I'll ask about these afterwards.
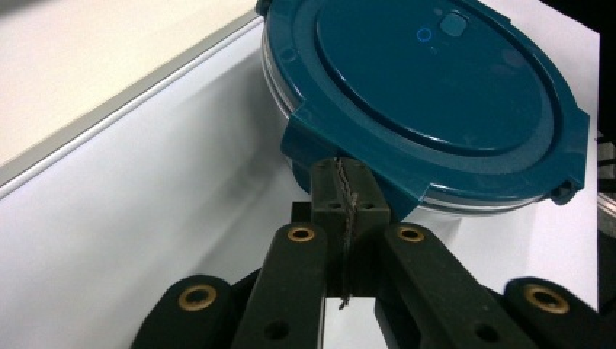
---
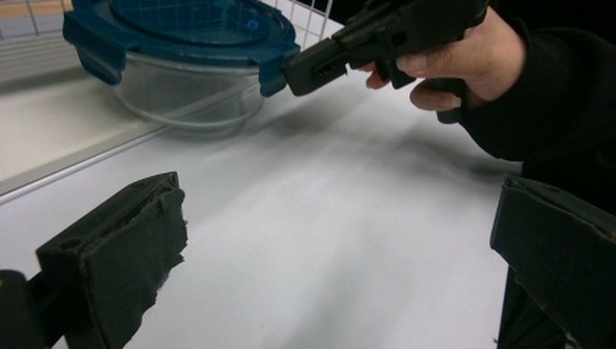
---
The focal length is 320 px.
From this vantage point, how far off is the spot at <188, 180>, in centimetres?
~21.8 centimetres
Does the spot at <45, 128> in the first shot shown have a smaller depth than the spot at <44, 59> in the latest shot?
Yes
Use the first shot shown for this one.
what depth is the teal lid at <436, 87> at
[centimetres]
~11.8 centimetres
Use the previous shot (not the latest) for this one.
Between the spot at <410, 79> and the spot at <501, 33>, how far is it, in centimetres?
~8.6 centimetres
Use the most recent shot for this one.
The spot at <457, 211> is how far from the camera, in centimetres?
~26.2 centimetres
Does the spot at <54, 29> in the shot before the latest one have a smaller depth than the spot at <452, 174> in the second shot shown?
Yes
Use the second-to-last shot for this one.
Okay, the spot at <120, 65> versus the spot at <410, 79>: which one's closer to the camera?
The spot at <410, 79>
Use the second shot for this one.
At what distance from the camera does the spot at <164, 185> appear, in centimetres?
~8.2 centimetres
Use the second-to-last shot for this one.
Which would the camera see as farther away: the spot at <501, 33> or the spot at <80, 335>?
The spot at <501, 33>
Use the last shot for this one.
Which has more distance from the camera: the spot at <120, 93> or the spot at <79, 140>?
The spot at <120, 93>
